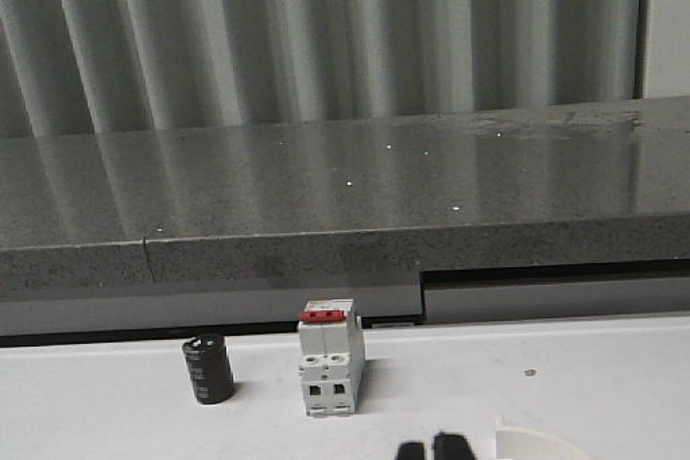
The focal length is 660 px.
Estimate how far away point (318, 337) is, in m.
0.470
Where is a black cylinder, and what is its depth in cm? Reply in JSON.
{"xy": [205, 351], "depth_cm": 48.8}
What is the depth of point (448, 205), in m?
0.599
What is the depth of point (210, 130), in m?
1.067
